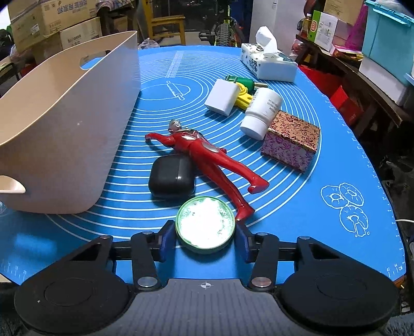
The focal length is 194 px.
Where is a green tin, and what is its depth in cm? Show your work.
Pixel: (205, 224)
Endpoints: (201, 253), (208, 196)
Size in the image = √((208 − 201)² + (253 − 196)²) = 57 px
Real size ≈ 4.9 cm
Distance = focal length × real size / size in the image = 194 × 4.9 / 57 = 16.7 cm
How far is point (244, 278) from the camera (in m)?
0.145
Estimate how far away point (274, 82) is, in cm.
35.6
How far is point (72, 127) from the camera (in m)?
0.115
